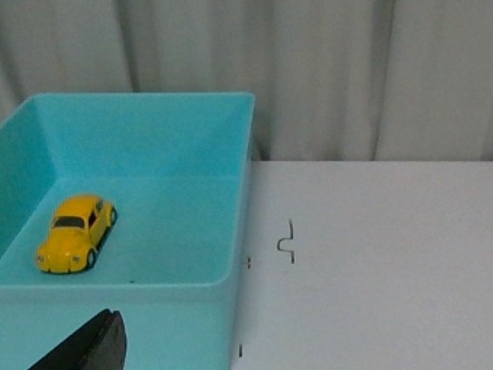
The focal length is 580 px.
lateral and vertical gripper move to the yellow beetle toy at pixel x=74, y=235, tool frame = left by 20.0 cm, then down by 21.2 cm
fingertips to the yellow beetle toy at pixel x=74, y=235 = 44.5 cm
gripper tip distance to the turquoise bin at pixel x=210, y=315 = 26.6 cm
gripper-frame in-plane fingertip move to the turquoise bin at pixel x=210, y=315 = left by 6.1 cm, then down by 17.3 cm
